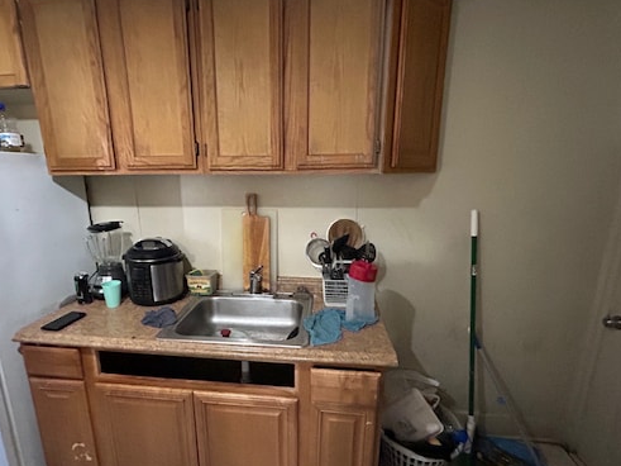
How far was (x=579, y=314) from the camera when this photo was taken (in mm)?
1788

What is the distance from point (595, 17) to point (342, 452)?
208 centimetres

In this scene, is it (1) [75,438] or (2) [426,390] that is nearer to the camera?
(1) [75,438]

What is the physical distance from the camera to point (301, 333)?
1338 millimetres

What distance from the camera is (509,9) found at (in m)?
1.56

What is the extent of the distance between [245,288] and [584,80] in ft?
6.08

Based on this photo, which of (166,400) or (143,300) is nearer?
(166,400)

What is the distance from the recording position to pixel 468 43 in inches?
62.2

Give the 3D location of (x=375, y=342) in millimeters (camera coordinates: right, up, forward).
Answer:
(243, -429, 1289)

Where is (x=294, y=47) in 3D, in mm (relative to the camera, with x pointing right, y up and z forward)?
(-72, 713, 1318)

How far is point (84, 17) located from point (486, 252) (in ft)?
6.91

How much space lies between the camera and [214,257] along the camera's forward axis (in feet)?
5.94

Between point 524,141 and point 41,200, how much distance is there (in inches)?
89.1

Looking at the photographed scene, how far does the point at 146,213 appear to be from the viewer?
178 centimetres

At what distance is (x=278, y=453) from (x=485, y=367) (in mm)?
1240

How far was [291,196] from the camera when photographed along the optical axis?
5.68 feet

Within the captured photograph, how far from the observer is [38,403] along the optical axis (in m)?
1.29

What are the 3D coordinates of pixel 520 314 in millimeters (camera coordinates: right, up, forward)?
(1084, -434, 1807)

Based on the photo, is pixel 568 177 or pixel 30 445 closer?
pixel 30 445

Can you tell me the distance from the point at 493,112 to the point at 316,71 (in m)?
0.87

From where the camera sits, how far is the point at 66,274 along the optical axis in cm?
157
